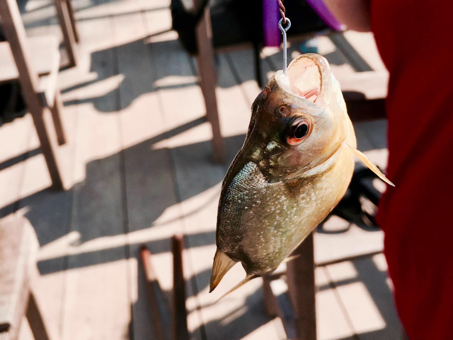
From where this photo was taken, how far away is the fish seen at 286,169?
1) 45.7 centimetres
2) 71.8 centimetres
1
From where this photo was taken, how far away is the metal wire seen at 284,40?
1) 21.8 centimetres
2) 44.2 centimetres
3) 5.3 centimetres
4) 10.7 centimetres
2
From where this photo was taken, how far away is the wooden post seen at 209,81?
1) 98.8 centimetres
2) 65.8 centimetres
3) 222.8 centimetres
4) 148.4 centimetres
4
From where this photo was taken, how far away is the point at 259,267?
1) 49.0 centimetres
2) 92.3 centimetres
1
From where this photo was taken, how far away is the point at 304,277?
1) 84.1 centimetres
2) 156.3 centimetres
1
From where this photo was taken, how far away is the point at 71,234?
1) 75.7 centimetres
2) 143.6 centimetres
2
